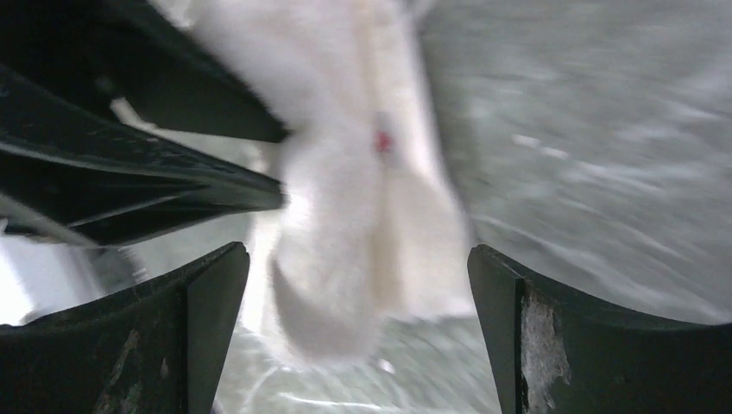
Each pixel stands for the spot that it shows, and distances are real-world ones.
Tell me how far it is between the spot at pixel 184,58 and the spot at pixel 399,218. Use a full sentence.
Taking depth into account, the spot at pixel 184,58 and the spot at pixel 399,218 are 10.5 cm apart.
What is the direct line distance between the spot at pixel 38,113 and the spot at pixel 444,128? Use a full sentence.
The straight-line distance between the spot at pixel 38,113 and the spot at pixel 444,128 is 13.4 cm.
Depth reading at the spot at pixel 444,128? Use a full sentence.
The range from the camera to the spot at pixel 444,128 is 15.9 cm.
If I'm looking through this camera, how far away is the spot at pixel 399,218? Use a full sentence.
The spot at pixel 399,218 appears at a camera distance of 16.4 cm.
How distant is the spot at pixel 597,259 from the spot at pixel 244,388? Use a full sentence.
The estimated distance from the spot at pixel 597,259 to the spot at pixel 244,388 is 29.5 cm.
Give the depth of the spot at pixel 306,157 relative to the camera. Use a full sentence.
In camera coordinates, the spot at pixel 306,157 has a depth of 14.9 cm.
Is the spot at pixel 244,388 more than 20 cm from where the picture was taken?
Yes
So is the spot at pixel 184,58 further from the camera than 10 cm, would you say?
Yes
